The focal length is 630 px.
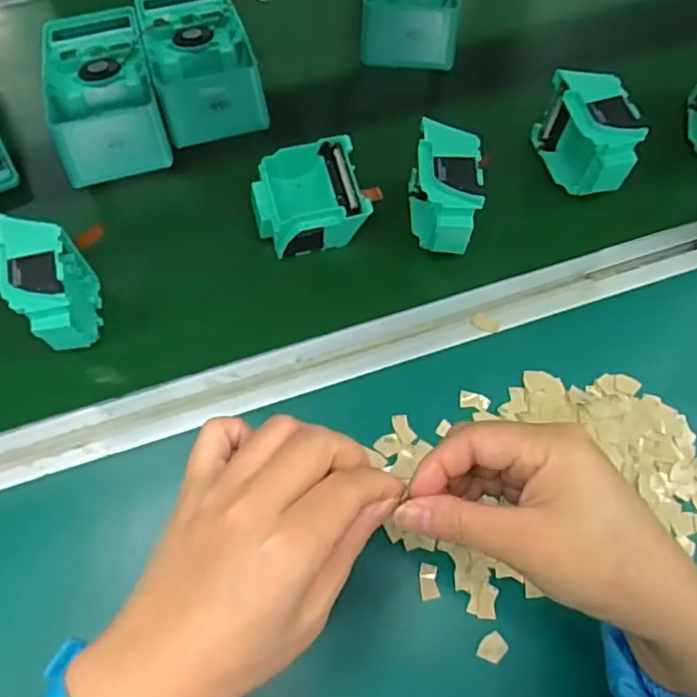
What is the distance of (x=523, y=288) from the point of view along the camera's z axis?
1.543 ft

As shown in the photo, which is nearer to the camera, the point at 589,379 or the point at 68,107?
the point at 589,379

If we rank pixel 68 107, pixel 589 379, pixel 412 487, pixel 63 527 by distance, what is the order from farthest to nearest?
pixel 68 107 > pixel 589 379 > pixel 63 527 > pixel 412 487

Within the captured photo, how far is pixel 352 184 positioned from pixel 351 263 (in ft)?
0.196

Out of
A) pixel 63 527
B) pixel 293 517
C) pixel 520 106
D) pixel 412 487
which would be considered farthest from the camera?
pixel 520 106

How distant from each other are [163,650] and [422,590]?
19.8 cm

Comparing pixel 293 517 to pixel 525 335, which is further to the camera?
pixel 525 335

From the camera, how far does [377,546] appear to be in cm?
40.4

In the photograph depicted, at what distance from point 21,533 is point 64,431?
2.65 inches

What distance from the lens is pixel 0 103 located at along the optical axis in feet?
1.783

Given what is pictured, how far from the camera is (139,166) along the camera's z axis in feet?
1.586

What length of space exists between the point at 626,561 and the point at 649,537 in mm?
16

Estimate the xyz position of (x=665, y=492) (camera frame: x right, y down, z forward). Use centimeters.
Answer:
(20.7, 9.4, 41.2)

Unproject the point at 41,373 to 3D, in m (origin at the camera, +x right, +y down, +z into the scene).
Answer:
(-0.221, 0.018, 0.454)

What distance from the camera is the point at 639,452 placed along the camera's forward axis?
0.422 m

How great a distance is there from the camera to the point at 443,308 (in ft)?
1.533

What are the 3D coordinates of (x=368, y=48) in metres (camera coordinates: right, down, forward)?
(0.017, -0.248, 0.521)

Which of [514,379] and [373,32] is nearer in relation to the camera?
[514,379]

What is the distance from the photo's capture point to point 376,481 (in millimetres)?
279

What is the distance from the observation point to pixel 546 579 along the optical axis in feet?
0.870

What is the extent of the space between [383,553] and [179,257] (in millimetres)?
268

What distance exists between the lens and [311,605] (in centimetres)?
25.6

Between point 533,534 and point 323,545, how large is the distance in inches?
3.60
